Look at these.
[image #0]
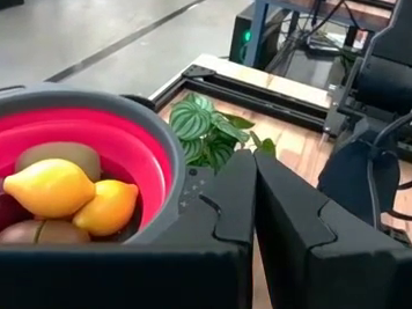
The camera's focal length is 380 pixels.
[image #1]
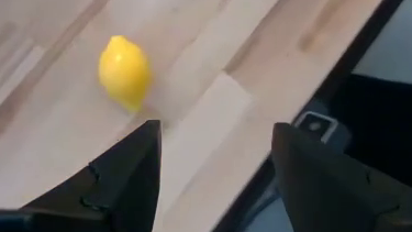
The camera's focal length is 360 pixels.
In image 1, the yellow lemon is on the left.
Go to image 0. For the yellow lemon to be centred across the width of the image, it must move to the right.
